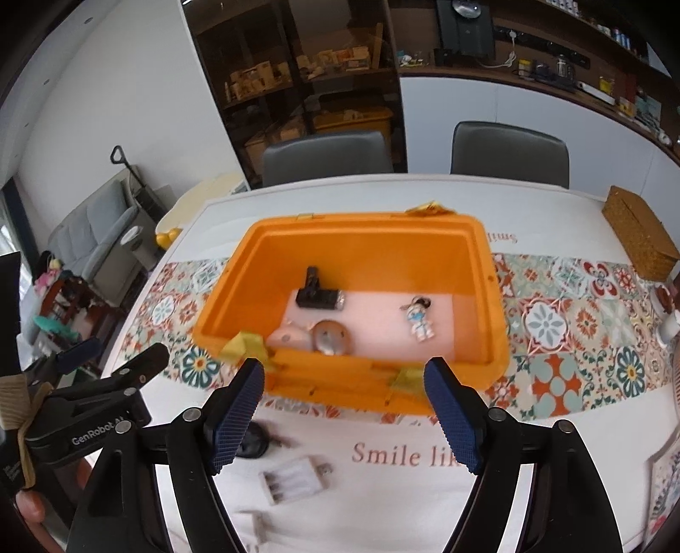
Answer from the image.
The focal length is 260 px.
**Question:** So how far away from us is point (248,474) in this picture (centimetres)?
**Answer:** 26.8 cm

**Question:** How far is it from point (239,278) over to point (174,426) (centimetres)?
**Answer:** 24.8 cm

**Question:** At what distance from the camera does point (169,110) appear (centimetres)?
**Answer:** 113.0 cm

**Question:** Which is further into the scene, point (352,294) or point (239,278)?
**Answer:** point (352,294)

